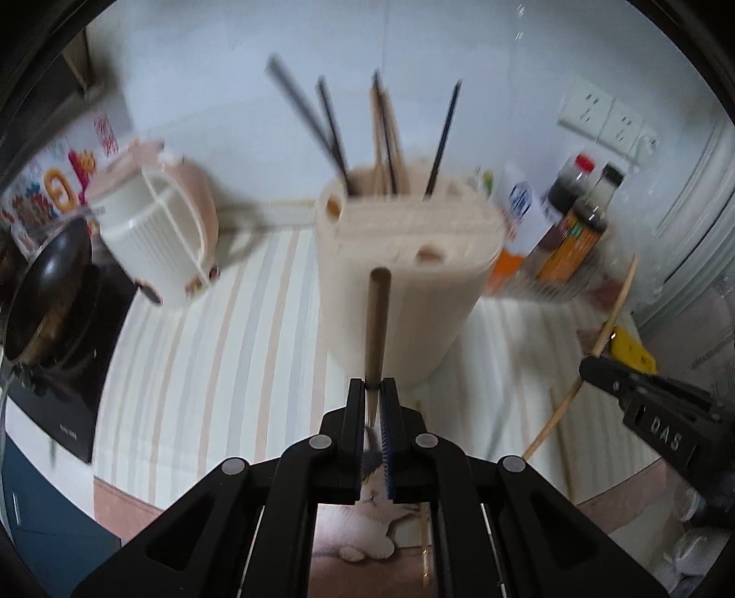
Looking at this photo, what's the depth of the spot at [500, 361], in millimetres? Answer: 360 millimetres.
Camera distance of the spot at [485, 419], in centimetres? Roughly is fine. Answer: 32 centimetres.
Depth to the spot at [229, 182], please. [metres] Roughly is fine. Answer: 0.40 metres.
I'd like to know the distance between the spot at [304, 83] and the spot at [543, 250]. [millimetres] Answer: 395 millimetres.
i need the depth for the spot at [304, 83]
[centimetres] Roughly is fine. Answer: 27 centimetres.
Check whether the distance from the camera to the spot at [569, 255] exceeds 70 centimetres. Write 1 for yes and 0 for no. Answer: 0
